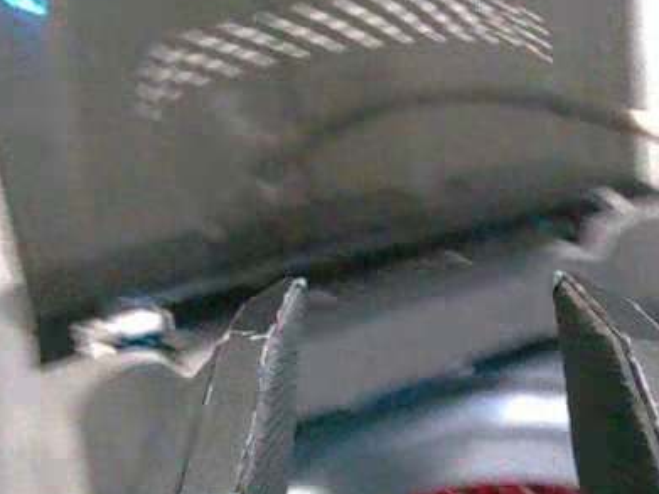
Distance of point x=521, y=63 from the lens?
453 millimetres.
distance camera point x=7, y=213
It's about 339 millimetres away.
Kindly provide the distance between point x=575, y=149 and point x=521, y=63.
That's roughly 81 millimetres.
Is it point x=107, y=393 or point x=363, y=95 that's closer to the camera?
That would be point x=107, y=393.
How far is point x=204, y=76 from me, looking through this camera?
About 364 millimetres.
